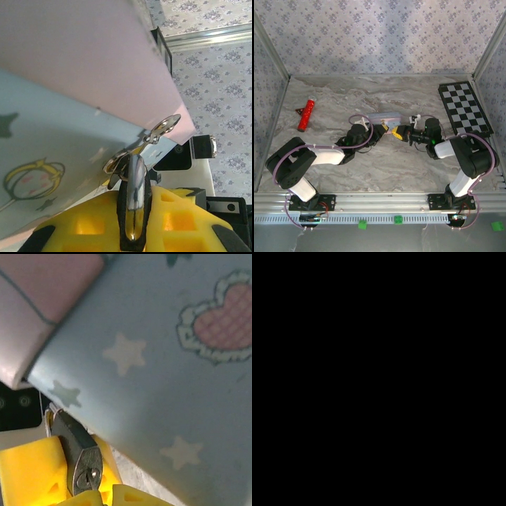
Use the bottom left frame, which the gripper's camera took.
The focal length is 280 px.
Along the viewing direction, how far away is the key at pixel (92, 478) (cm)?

10.9 centimeters

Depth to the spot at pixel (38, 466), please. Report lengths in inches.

4.3 inches

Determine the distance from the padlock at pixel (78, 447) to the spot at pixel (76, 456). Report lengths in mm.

4 millimeters

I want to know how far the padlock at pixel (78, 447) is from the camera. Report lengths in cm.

10.4 centimeters

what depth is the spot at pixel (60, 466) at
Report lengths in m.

0.108 meters

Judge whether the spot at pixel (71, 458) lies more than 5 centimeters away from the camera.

yes

